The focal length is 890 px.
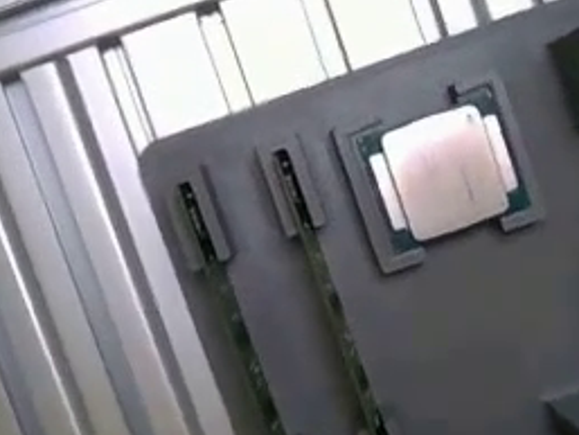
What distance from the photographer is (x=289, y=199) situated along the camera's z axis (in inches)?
12.15

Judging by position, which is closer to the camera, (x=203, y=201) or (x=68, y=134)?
(x=203, y=201)

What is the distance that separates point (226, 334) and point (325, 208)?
0.06 m

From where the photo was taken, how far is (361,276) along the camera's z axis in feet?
1.10

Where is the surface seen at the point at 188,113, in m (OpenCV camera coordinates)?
(-0.039, -0.039, 0.342)

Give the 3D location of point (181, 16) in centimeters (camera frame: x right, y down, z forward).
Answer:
(-4.1, -7.6, 34.2)

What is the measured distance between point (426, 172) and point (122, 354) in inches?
5.39

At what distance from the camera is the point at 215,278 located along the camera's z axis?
33.7cm

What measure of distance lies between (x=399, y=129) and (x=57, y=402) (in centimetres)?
16.8

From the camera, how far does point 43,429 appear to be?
1.134 ft

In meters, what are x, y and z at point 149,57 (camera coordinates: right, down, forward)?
(-0.053, -0.061, 0.342)

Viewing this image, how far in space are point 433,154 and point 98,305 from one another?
0.14 meters

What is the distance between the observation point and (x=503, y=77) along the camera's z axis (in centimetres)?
33.5

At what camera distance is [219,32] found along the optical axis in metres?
0.34

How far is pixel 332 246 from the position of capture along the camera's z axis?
336 mm

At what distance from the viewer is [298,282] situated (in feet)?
1.11

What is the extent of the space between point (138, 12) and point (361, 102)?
0.09 m

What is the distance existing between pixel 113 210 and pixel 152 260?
24 millimetres

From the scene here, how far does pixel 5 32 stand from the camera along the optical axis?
34.5 centimetres

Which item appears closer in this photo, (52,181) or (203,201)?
(203,201)

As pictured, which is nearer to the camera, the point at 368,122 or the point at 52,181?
the point at 368,122
